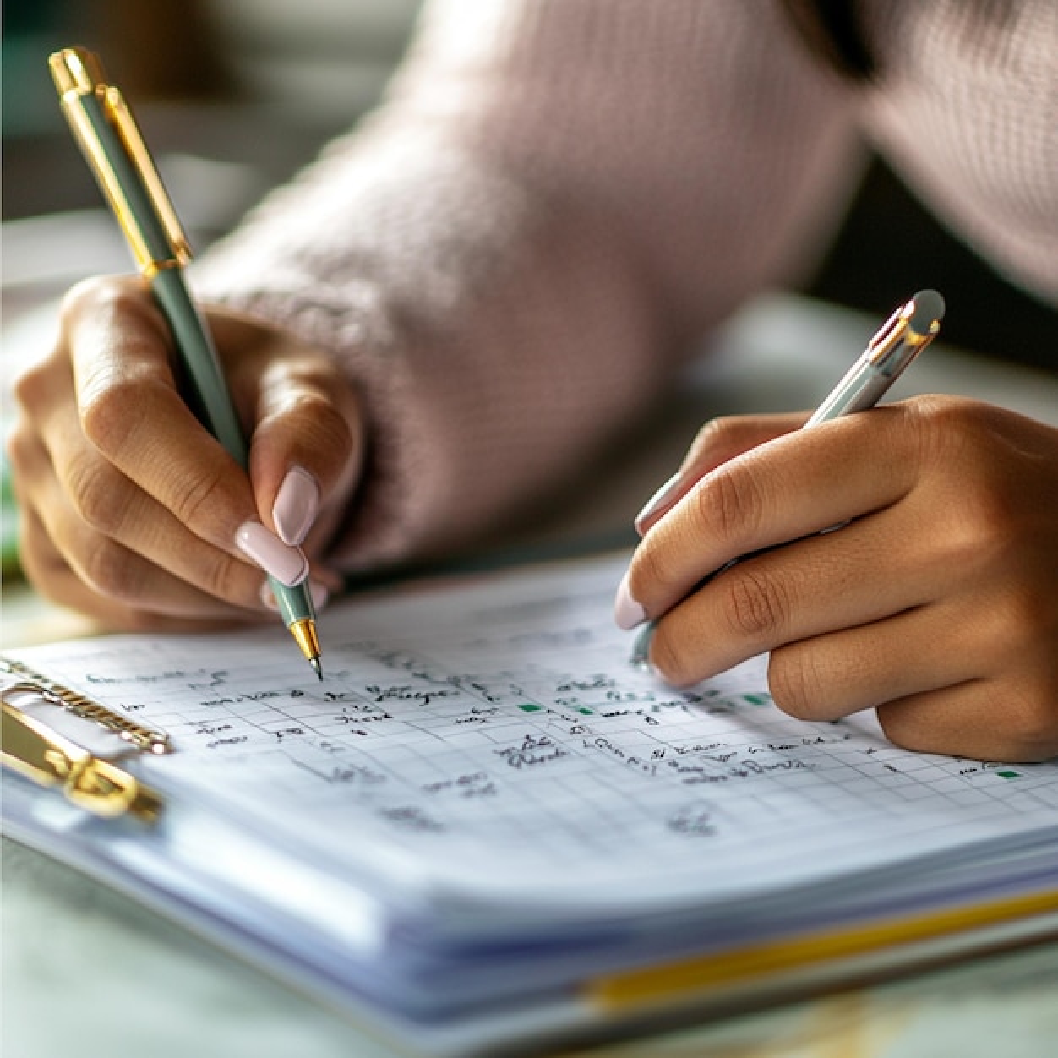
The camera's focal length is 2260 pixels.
Prompt: Farther one, the spot at pixel [435, 857] or the teal pen located at [161, 266]?
A: the spot at pixel [435, 857]
B: the teal pen located at [161, 266]
Response: B

Prompt: Farther one, the spot at pixel [518, 654] or the spot at pixel [448, 835]?
A: the spot at pixel [518, 654]
B: the spot at pixel [448, 835]
Response: A

Prompt: distance from camera to the spot at pixel [365, 661]?
A: 2.064 m
B: 0.442 m
C: 0.956 m
Response: B

Prompt: How far off is the teal pen located at [161, 266] from the spot at pixel [435, 857]?
A: 0.292 m
B: 0.089 m
C: 0.161 m
Response: C

Prompt: Using depth, how far is the spot at pixel [518, 654] from the spot at pixel [448, 835]?
A: 0.183 m
B: 0.097 m
C: 0.027 m
D: 0.051 m
Response: B

